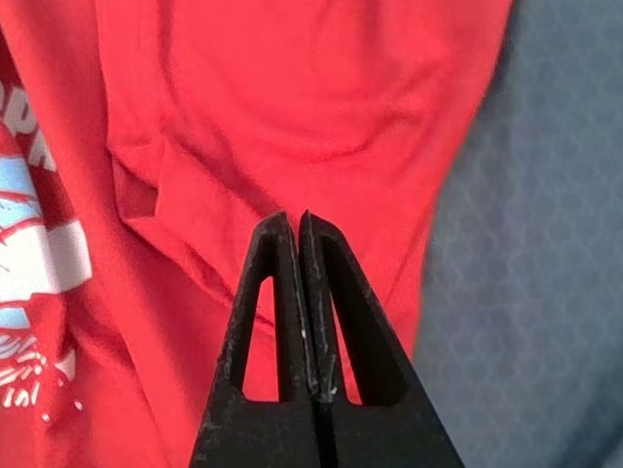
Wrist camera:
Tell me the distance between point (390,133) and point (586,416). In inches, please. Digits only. 4
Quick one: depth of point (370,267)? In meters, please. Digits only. 0.17
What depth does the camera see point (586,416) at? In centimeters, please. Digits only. 16
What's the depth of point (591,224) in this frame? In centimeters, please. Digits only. 17
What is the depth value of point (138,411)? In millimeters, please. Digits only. 176
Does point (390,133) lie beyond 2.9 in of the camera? yep
